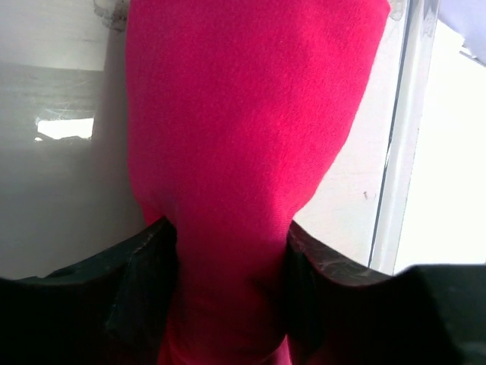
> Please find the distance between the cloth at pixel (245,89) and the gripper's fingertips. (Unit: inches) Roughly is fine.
around 3 inches
